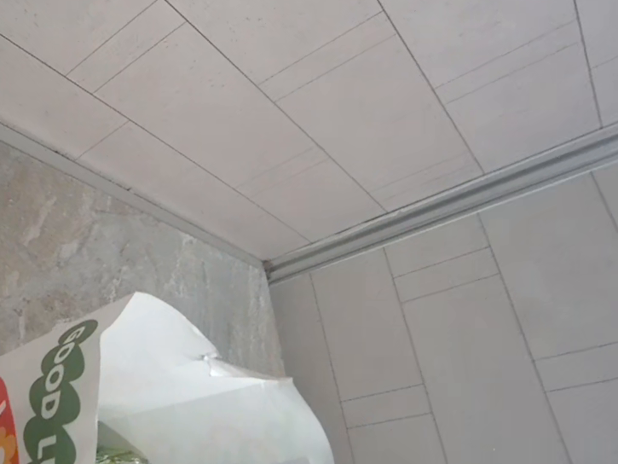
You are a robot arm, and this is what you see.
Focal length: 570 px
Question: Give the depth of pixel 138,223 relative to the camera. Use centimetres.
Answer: 67 centimetres

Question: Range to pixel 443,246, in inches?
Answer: 37 inches

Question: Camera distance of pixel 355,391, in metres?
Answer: 0.92 metres

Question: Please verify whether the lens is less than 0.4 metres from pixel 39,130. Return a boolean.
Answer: false

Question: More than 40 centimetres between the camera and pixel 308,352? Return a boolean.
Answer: true

